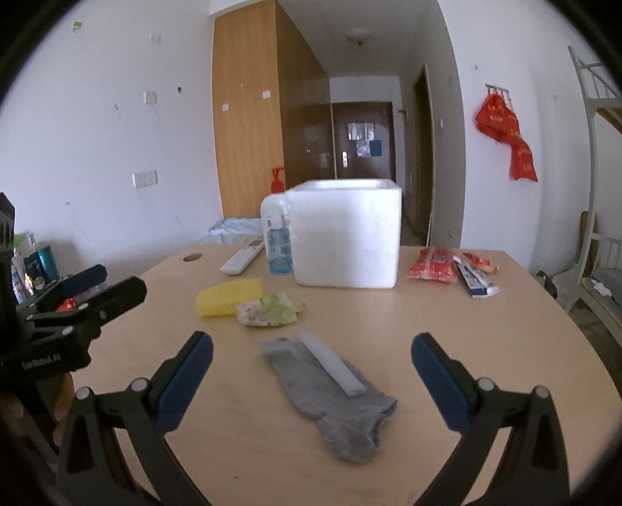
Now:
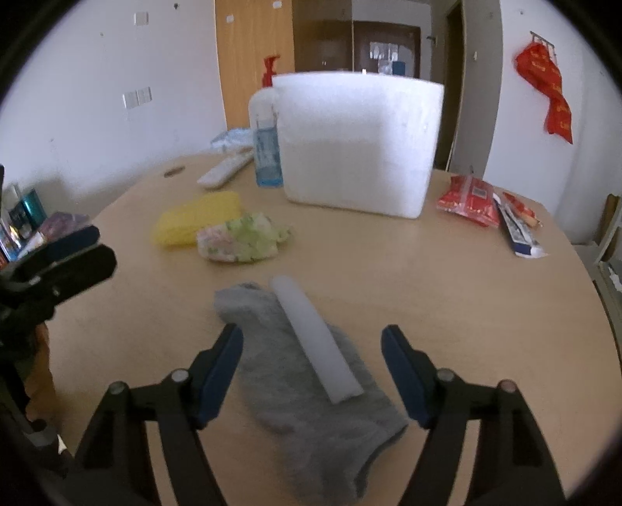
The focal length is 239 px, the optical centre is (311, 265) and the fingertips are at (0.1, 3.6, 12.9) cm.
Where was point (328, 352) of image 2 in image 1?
[341, 370]
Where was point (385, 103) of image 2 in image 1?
[362, 209]
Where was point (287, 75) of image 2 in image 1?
[295, 191]
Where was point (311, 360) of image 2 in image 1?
[331, 375]
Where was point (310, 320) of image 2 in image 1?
[327, 354]
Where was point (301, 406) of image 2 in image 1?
[329, 402]
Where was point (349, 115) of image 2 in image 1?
[339, 219]
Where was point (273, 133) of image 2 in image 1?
[283, 232]
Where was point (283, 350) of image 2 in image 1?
[312, 372]
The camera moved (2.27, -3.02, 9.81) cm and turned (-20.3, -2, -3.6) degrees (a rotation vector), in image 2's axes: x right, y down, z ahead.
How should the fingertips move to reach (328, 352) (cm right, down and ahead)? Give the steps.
In image 1: (341, 370)
Lens distortion: too large to triangulate
Estimated depth ≈ 13.7 cm
Right of the camera ≈ 1.0 cm
Down from the camera ≈ 5.3 cm
Offset = (right, down, depth) − fingertips = (1.0, 5.3, 13.7) − (0.1, 3.6, 12.9) = (0.9, 1.7, 0.8) cm
Is that point where the fingertips would close? maybe
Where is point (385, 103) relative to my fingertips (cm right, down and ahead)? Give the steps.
In image 1: (362, 209)
Lens distortion: too large to triangulate
Estimated depth ≈ 17.7 cm
Right of the camera ≈ 6.9 cm
Down from the camera ≈ -15.0 cm
Offset = (right, down, depth) − fingertips = (6.9, -15.0, 17.7) − (0.1, 3.6, 12.9) = (6.8, -18.6, 4.8) cm
Is that point where the fingertips would close? no
